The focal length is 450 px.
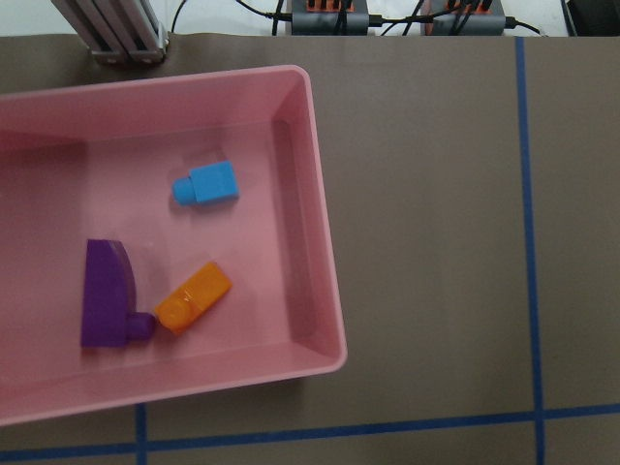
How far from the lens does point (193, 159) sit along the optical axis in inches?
17.40

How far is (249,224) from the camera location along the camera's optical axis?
0.442 meters

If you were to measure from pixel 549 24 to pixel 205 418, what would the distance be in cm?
64.7

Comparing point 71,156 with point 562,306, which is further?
point 562,306

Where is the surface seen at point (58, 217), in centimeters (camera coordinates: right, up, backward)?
(-24.0, 1.3, -42.6)

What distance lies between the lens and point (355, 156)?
0.457 m

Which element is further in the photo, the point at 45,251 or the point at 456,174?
the point at 456,174

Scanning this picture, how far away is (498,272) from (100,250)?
0.387 meters

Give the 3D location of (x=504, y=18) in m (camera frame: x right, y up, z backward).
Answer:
(0.244, 0.269, -0.566)

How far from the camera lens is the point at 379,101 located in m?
0.464

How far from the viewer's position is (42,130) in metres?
0.397

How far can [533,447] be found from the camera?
45.4 centimetres

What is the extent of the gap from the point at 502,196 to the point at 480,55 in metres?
0.152

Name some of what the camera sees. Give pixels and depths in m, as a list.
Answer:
- purple block (105, 306): 0.395 m
- box (325, 242): 0.351 m
- orange block (195, 295): 0.397 m
- small blue block (206, 184): 0.409 m
- aluminium post (110, 28): 0.383 m

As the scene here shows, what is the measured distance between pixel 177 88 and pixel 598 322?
47.2cm

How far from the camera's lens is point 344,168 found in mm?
455

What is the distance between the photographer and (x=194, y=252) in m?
0.435
